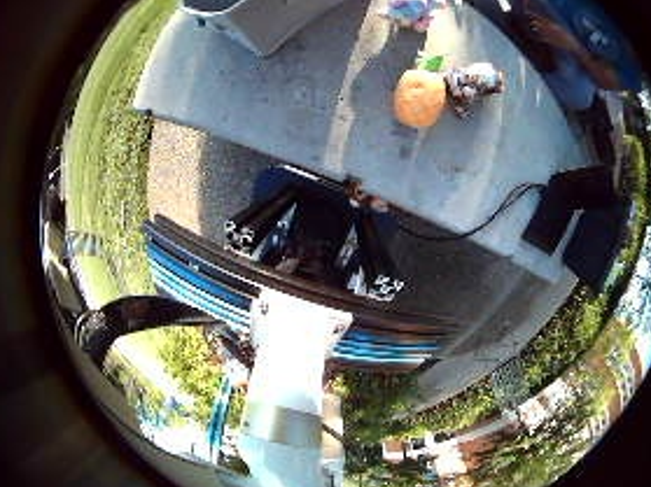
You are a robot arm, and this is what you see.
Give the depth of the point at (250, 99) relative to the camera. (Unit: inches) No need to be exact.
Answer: That's 11 in.
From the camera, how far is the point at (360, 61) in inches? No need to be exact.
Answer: 8 in, roughly.
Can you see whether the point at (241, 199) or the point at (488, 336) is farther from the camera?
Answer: The point at (488, 336) is further away.
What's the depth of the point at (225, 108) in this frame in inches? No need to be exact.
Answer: Roughly 11 in.
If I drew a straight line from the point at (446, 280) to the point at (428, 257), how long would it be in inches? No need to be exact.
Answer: Roughly 12 in.
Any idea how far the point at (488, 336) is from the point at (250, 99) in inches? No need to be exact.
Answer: Around 115 in, point to point.
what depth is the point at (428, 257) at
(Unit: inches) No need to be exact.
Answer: About 39 in from the camera.
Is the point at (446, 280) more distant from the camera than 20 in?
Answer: Yes.
